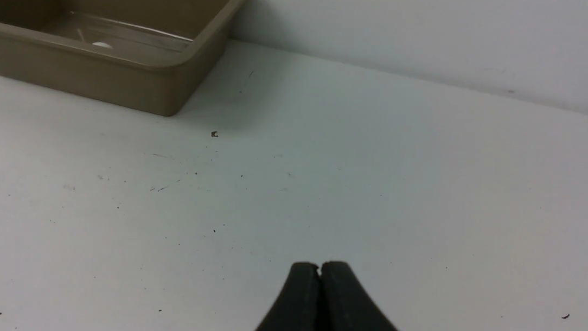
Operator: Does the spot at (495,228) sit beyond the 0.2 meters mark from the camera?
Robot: Yes.
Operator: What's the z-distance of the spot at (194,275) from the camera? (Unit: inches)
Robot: ~16.5 inches.
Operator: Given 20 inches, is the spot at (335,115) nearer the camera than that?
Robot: No.
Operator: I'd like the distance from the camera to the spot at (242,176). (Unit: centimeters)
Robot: ~51.2 centimeters.
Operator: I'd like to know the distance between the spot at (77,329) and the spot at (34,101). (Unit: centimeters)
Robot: ~30.6 centimeters.
